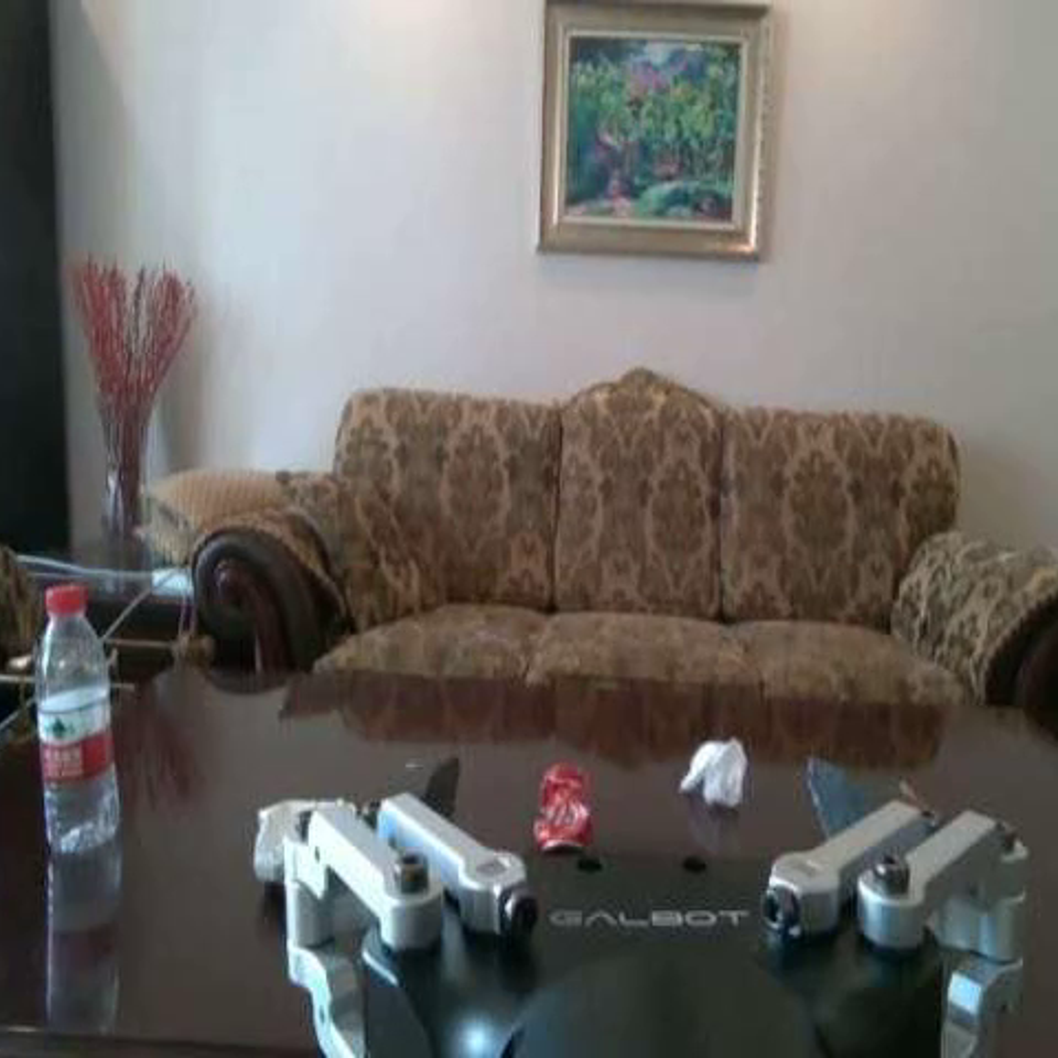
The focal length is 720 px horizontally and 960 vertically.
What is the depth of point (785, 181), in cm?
254.2
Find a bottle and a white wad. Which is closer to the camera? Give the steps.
Bottle: at (76, 715), depth ≈ 73.3 cm
White wad: at (715, 770), depth ≈ 92.0 cm
Comparison: 73.3 < 92.0
Closer to the camera: bottle
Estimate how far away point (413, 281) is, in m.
2.615
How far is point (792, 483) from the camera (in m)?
2.278
